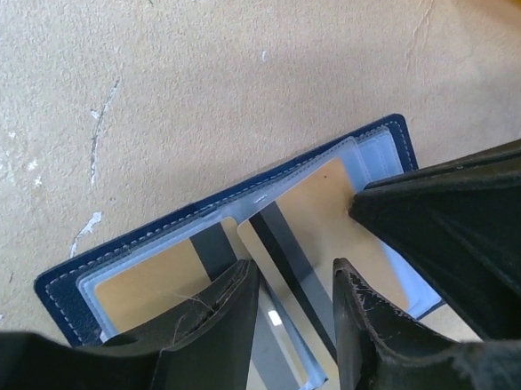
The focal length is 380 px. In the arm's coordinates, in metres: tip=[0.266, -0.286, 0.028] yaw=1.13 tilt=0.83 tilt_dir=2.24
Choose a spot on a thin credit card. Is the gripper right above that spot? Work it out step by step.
Thin credit card: pixel (163, 280)
Spot straight below the gripper: (280, 259)
Offset right in the picture ≈ -0.047 m
Offset up in the picture ≈ -0.004 m
Picture right, in the arm's axes = (cos(yaw), sin(yaw)) = (cos(1.13), sin(1.13)) = (0.427, 0.904)
Picture up, in the arm's axes = (-sin(yaw), cos(yaw)) = (-0.904, 0.427)
Move = offset right * picture right + offset up * picture up = -0.047 * (0.427, 0.904) + (-0.004) * (-0.904, 0.427) = (-0.016, -0.044) m
Goal = tip + move = (0.266, -0.286) + (-0.016, -0.044) = (0.250, -0.330) m
Length of the move = sqrt((-0.016)^2 + (-0.044)^2) = 0.047 m
Lined up (within 0.02 m)? 0.047 >= 0.02, so no
